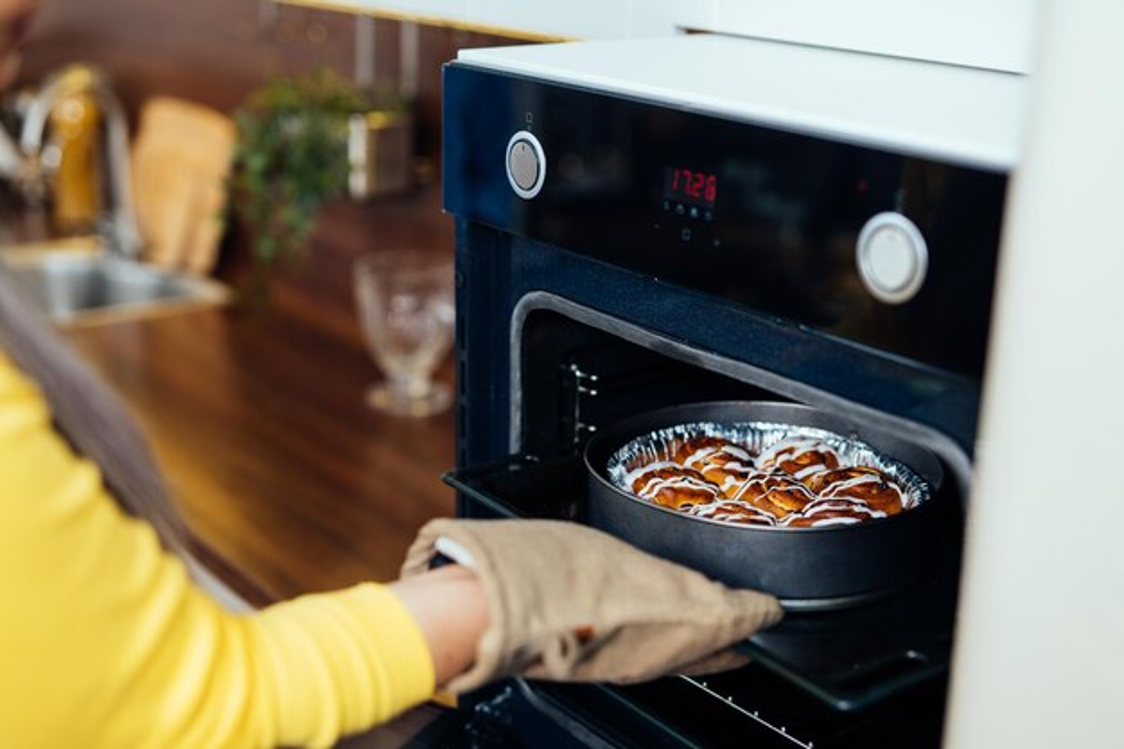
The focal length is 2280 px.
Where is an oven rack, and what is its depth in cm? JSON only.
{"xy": [803, 638], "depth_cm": 150.7}
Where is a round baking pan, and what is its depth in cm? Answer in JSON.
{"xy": [772, 548], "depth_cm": 152.8}
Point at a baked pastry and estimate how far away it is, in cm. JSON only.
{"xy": [765, 484], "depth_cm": 167.5}
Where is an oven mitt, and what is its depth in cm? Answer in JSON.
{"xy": [589, 606], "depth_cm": 149.8}
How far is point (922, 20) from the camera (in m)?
1.677
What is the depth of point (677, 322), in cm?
161.0
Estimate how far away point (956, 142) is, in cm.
137.2
